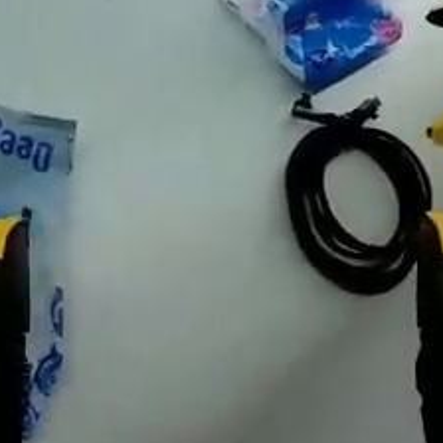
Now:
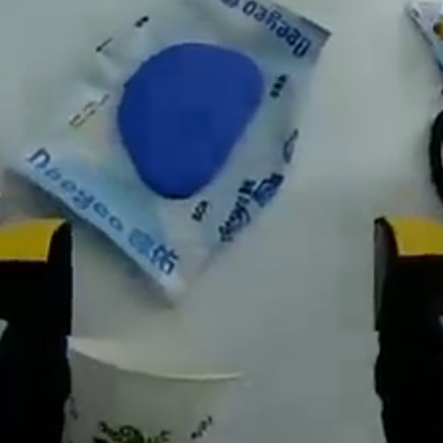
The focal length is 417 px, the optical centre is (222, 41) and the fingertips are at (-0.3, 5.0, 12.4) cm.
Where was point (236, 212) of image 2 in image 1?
[23, 410]
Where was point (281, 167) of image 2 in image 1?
[55, 340]
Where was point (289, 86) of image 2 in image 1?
[37, 222]
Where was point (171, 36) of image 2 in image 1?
out of view
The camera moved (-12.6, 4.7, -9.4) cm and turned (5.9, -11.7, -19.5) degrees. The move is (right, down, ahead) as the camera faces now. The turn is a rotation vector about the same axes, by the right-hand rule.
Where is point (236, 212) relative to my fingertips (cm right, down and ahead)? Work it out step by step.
Match in image 1: (23, 410)
Lens distortion: too large to triangulate
Estimated depth ≈ 21.2 cm
Right of the camera ≈ 0.7 cm
Down from the camera ≈ 9.2 cm
From the fingertips = (right, down, depth) − fingertips = (0.7, 9.2, 21.2) − (-0.3, 5.0, 12.4) = (1.0, 4.2, 8.8) cm
Would the fingertips close on that exact spot? no
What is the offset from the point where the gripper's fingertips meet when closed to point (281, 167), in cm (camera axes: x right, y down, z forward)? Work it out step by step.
Match in image 1: (55, 340)
Lens distortion: too large to triangulate
Estimated depth ≈ 24.2 cm
Right of the camera ≈ 3.6 cm
Down from the camera ≈ 7.6 cm
From the fingertips = (right, down, depth) − fingertips = (3.6, 7.6, 24.2) − (-0.3, 5.0, 12.4) = (3.9, 2.6, 11.8) cm
Would the fingertips close on that exact spot? no
